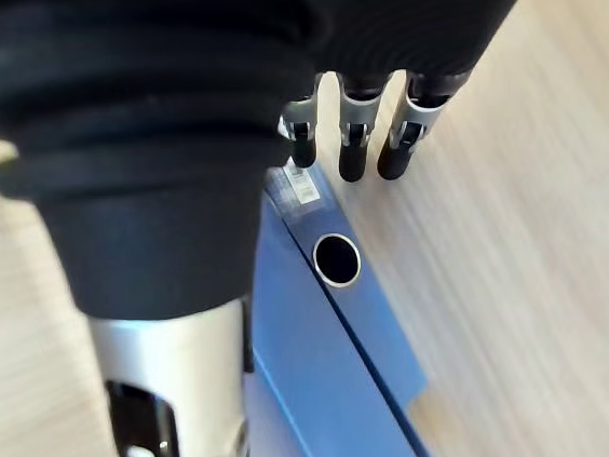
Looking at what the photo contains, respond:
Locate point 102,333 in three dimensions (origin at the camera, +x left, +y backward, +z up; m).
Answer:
(0.038, -0.060, -0.020)

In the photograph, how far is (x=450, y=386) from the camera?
18.1 centimetres

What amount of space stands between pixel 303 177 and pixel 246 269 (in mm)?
115

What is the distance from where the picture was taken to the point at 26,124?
0.155 feet

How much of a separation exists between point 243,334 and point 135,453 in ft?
0.110

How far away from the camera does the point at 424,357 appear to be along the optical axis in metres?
0.186

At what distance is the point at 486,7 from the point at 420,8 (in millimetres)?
14

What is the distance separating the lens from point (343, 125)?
145 mm

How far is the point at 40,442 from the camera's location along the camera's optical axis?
24.6 cm

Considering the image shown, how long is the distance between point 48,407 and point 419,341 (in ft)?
0.981

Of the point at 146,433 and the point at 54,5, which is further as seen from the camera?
the point at 146,433

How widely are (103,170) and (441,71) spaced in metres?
0.078

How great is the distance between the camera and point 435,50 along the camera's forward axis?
74mm

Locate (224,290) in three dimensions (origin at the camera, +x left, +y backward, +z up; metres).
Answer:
(0.016, -0.064, -0.012)

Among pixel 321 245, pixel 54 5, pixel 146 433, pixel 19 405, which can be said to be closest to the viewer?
pixel 54 5

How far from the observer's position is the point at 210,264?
0.061 metres

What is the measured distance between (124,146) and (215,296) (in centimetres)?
3.0

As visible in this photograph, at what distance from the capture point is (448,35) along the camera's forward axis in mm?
70

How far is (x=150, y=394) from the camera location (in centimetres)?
6.3

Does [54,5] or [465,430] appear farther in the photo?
[465,430]

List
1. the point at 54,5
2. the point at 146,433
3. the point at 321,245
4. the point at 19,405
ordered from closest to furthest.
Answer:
the point at 54,5 → the point at 146,433 → the point at 321,245 → the point at 19,405

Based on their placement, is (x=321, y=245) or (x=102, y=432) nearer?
(x=321, y=245)

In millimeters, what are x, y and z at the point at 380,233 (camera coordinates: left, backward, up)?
(-43, -181, -3)
